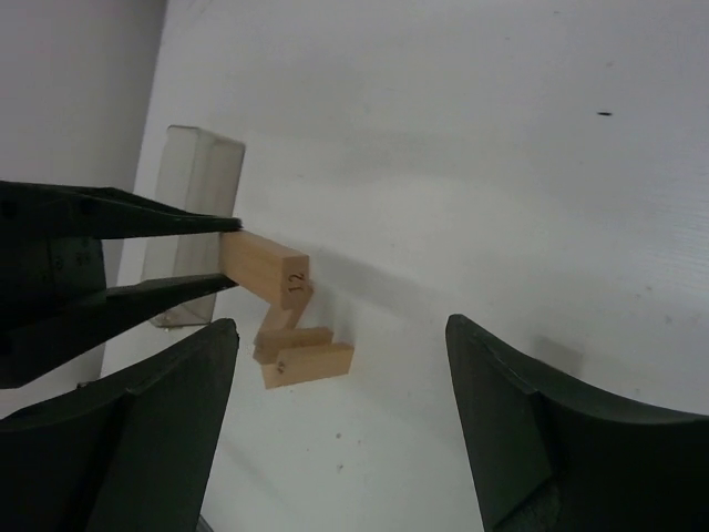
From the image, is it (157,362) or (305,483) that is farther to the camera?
(305,483)

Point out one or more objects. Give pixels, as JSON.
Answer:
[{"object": "clear plastic box", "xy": [202, 207]}]

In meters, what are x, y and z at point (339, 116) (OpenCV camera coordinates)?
(-0.016, -0.144, 0.415)

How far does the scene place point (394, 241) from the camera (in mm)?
365

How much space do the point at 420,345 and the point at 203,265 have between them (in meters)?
0.294

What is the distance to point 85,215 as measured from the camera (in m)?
0.185

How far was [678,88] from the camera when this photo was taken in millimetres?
243

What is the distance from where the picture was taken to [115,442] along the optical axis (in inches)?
2.94

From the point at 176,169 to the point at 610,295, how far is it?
0.476 meters

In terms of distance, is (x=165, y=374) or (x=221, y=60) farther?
(x=221, y=60)

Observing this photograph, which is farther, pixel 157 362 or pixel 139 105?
pixel 139 105

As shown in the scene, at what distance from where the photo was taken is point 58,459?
0.199ft

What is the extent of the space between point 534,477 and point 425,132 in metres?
0.312

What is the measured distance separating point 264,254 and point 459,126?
0.657 ft

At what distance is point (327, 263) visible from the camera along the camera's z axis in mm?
414

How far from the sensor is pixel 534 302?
0.288 meters

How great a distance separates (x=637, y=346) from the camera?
0.816 ft

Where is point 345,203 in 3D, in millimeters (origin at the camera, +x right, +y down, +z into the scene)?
(-11, -60, 404)
